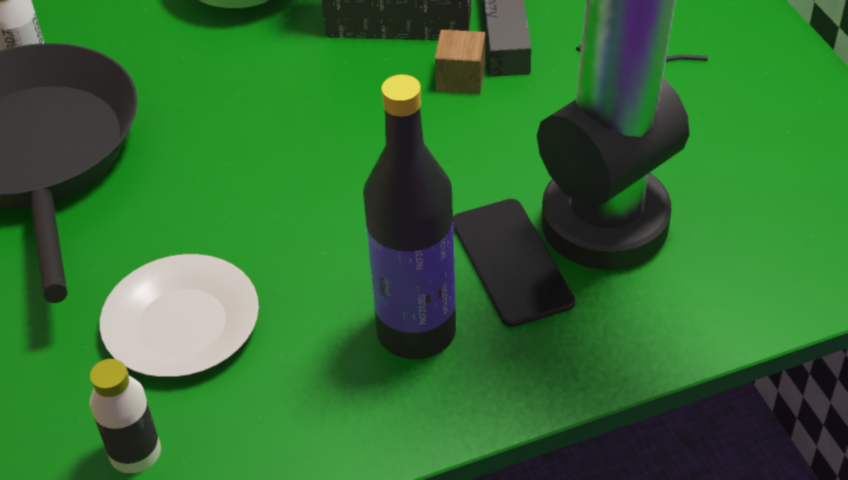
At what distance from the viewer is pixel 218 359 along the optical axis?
1.258 m

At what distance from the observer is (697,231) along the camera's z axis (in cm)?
136.9

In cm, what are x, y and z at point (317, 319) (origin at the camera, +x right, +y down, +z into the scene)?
(-10.2, 7.6, 130.9)

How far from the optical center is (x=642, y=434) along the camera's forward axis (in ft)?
6.446

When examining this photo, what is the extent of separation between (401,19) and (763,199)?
1.518 ft

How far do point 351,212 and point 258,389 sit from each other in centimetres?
23.6

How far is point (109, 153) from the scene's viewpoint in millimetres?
1412

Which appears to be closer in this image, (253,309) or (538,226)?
(253,309)

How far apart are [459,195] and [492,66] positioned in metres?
0.191

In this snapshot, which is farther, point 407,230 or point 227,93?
point 227,93

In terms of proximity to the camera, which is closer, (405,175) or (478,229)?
(405,175)

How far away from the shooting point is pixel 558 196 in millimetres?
1360

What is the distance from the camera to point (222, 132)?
1.494 metres

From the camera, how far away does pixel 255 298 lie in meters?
1.306

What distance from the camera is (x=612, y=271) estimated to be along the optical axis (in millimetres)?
1337

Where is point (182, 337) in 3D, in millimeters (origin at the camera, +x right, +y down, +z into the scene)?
(-229, 93, 1295)

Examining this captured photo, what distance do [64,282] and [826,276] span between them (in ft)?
2.380

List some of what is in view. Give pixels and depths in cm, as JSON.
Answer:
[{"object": "plate", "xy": [179, 315], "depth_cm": 131.3}, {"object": "bottle", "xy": [410, 233], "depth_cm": 114.5}]
